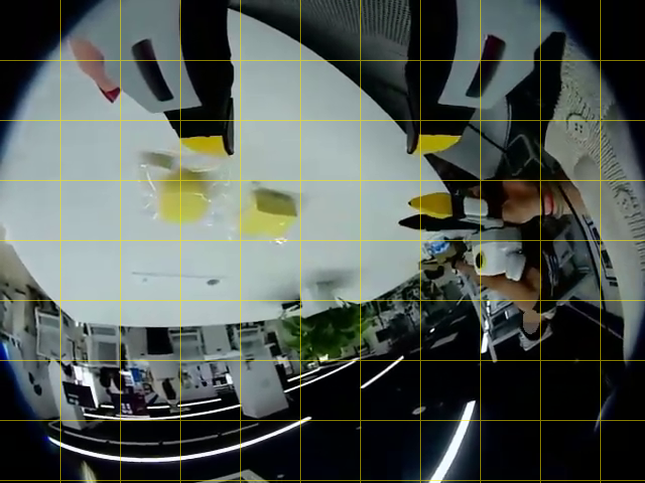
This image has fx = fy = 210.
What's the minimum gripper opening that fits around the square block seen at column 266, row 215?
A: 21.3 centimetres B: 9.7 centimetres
B
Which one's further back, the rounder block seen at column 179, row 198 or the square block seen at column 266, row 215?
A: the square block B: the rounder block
A
